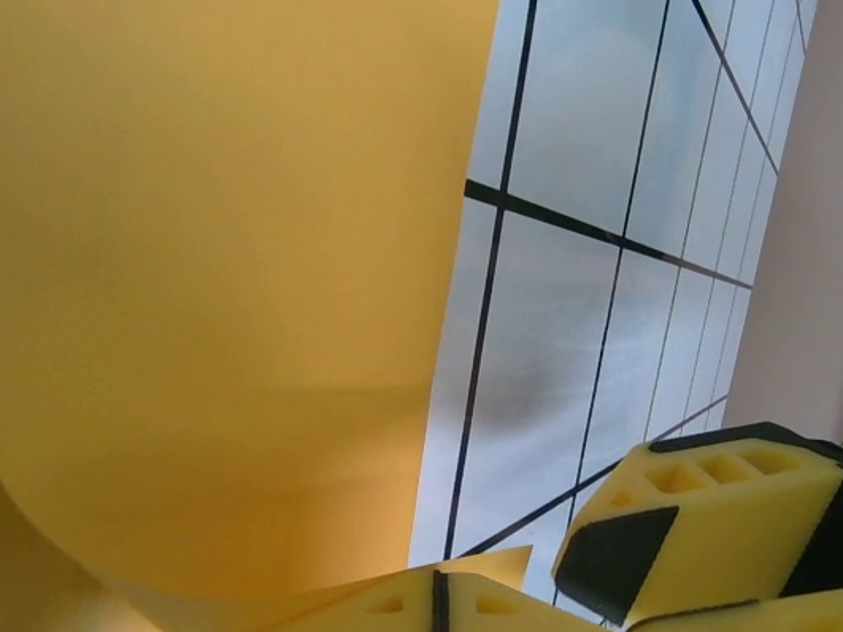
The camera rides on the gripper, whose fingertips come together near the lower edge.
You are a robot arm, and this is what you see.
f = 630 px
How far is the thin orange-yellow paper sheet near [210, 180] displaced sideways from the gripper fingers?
Left 3 cm

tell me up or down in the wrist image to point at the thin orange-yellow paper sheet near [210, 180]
Up

